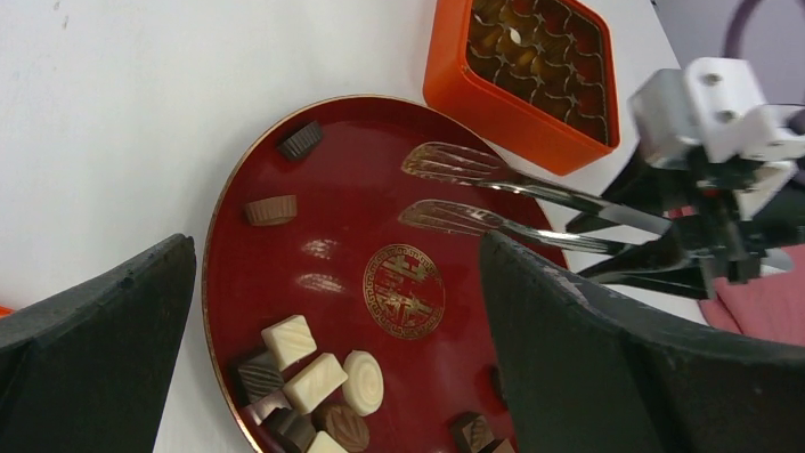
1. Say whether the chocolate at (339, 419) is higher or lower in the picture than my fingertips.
Lower.
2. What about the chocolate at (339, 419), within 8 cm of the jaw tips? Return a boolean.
False
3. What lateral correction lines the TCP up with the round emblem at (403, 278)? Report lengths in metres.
0.047 m right.
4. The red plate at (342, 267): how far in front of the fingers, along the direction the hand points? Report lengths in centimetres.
9.2 cm.
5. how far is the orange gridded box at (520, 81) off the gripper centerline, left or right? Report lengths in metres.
0.168 m right.
